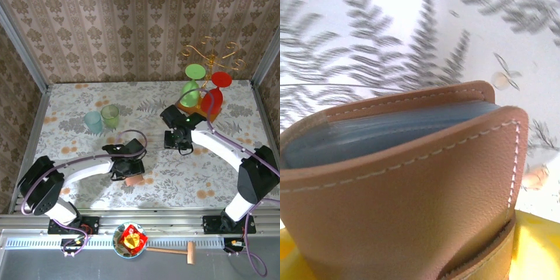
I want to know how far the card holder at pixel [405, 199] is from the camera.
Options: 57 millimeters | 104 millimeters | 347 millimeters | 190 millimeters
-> 57 millimeters
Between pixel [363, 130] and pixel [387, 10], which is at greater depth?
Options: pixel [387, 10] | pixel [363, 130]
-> pixel [387, 10]
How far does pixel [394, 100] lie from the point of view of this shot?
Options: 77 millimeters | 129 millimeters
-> 77 millimeters
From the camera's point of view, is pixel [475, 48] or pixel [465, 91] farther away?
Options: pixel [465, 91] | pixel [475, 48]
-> pixel [475, 48]
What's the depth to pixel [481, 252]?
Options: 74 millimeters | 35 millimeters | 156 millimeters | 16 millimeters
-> 74 millimeters
